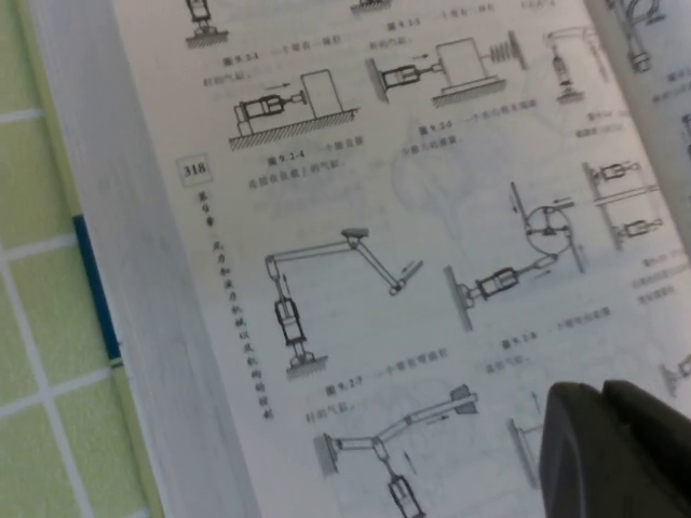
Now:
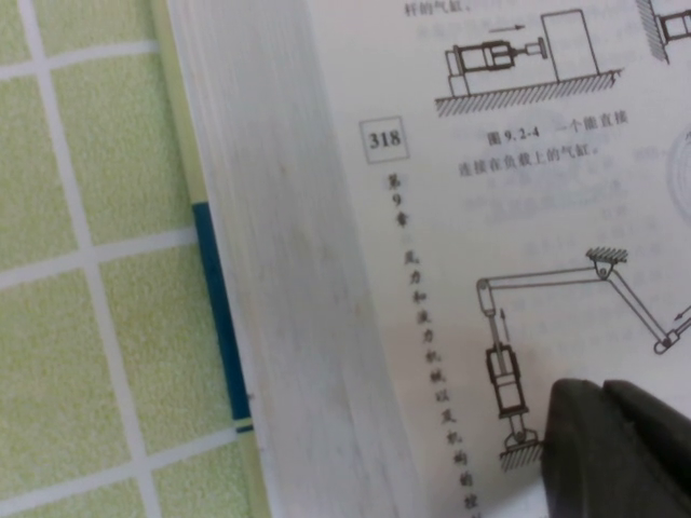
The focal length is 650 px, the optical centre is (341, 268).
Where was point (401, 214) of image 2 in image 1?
[209, 218]
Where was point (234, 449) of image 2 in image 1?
[111, 381]
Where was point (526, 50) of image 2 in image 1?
[291, 99]
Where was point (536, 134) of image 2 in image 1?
[301, 155]
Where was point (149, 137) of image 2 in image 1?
[39, 174]
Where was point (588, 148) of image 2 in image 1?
[339, 162]
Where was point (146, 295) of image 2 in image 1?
[43, 281]
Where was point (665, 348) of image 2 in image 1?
[396, 290]
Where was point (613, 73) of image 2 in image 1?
[353, 111]
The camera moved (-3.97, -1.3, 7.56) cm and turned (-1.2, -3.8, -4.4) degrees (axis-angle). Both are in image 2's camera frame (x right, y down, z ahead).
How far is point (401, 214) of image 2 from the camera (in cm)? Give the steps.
Match in image 1: (209, 218)
Lens distortion: small
With the camera's turn undone = (209, 218) rotated by (1.2, 3.8, 4.4) degrees = (258, 197)
Shift in x = 258 - 401 = -143 px
Pixels from centre = 258 - 341 = -83 px
Depth = (focal length × move right - pixels from centre × move ahead) / shift = (650 × (-3.97) - (-83) × 7.56) / (-143) = (-2580.5 - (-627.48)) / (-143) = -1953.02 / (-143) = 13.7 cm
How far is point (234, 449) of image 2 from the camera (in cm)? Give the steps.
Match in image 1: (111, 381)
Lens distortion: small
With the camera's turn undone = (111, 381) rotated by (1.2, 3.8, 4.4) degrees = (152, 349)
Shift in y = 349 - 449 = -100 px
Pixels from centre = 349 - 268 = 81 px
Depth = (focal length × move down - pixels from centre × move ahead) / shift = (650 × (-1.3) - 81 × 7.56) / (-100) = (-845 - 612.36) / (-100) = -1457.36 / (-100) = 14.6 cm
